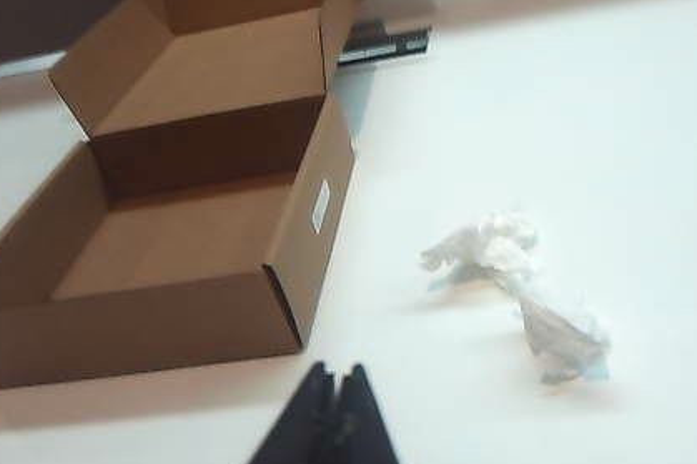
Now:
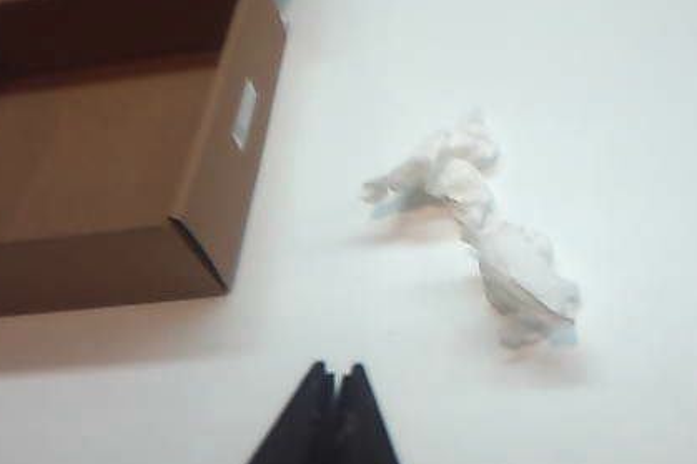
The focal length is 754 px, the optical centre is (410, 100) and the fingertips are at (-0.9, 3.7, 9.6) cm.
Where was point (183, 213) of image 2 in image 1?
[273, 263]
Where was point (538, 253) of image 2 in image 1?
[571, 297]
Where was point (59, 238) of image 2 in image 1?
[170, 284]
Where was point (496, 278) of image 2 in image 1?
[535, 311]
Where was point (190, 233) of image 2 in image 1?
[278, 281]
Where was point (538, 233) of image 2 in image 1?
[573, 288]
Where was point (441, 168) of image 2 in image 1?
[487, 242]
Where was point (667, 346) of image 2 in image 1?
[688, 375]
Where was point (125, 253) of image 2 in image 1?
[222, 302]
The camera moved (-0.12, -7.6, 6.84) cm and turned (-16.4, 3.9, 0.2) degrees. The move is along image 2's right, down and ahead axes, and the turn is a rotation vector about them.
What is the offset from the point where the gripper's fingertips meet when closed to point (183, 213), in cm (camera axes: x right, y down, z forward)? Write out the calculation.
Match in image 1: (273, 263)
Lens distortion: small
With the camera's turn undone = (273, 263) rotated by (16.4, -3.9, -0.2) degrees = (222, 46)
Disparity in y = 46 - 213 = -167 px
Pixels from centre = 46 - 100 = -54 px
Depth = (focal length * move down - pixels from centre * move ahead) / disparity = (754 * (-7.6) - (-54) * 6.84) / (-167) = (-5730.4 - (-369.36)) / (-167) = -5361.04 / (-167) = 32.1 cm
Right of the camera = (x - centre x) * depth / focal length = (183 - 410) * 32.1 / 754 = -9.7 cm
Down from the camera = (y - centre y) * depth / focal length = (213 - 100) * 32.1 / 754 = 4.8 cm
From the fingertips = (right, down, depth) - fingertips = (-9.7, 4.8, 32.1) - (-0.9, 3.7, 9.6) = (-8.8, 1.1, 22.5) cm
Would closing now pinch that exact spot? no
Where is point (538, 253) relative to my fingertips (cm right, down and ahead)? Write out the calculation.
Match in image 1: (571, 297)
Lens distortion: small
With the camera's turn undone = (571, 297) rotated by (16.4, -3.9, -0.2) degrees = (514, 75)
Disparity in y = 75 - 253 = -178 px
Pixels from centre = 75 - 100 = -25 px
Depth = (focal length * move down - pixels from centre * move ahead) / disparity = (754 * (-7.6) - (-25) * 6.84) / (-178) = (-5730.4 - (-171)) / (-178) = -5559.4 / (-178) = 31.2 cm
Right of the camera = (x - centre x) * depth / focal length = (538 - 410) * 31.2 / 754 = 5.3 cm
Down from the camera = (y - centre y) * depth / focal length = (253 - 100) * 31.2 / 754 = 6.3 cm
From the fingertips = (right, down, depth) - fingertips = (5.3, 6.3, 31.2) - (-0.9, 3.7, 9.6) = (6.2, 2.6, 21.6) cm
Would closing now pinch that exact spot? no
